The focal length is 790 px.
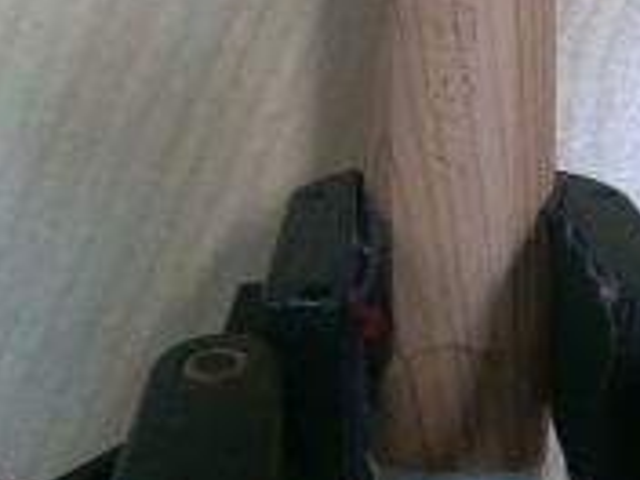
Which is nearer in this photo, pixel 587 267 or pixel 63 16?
pixel 587 267

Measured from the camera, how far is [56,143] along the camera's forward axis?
11.7 cm

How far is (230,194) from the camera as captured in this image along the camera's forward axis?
0.12 m

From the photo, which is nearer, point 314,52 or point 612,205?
point 612,205

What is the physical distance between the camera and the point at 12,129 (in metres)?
0.12

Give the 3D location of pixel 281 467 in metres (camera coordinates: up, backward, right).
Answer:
(-0.018, -0.062, -0.003)

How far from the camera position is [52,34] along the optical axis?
117 millimetres

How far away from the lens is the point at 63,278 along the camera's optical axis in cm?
11.7

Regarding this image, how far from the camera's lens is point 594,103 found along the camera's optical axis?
0.12 meters

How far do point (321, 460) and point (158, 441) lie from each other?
0.02 metres

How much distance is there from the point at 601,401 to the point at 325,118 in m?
0.06

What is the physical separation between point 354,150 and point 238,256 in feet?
0.07

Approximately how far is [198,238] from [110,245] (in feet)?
0.04

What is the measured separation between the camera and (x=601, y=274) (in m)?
0.08

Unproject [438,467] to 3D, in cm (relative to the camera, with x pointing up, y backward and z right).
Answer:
(-2.6, -9.0, 1.4)

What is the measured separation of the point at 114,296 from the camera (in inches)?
4.58

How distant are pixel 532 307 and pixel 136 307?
0.188ft

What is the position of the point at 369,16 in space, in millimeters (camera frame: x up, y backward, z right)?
(30, -106, 7)

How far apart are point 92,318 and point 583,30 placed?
0.08 m

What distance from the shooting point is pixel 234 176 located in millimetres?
116

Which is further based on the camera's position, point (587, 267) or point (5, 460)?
point (5, 460)
